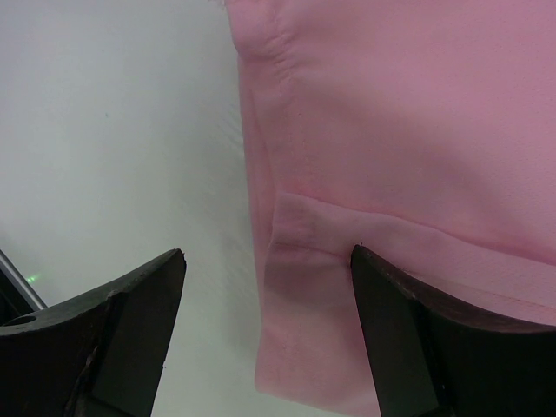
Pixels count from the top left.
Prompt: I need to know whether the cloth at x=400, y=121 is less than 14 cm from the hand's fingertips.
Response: Yes

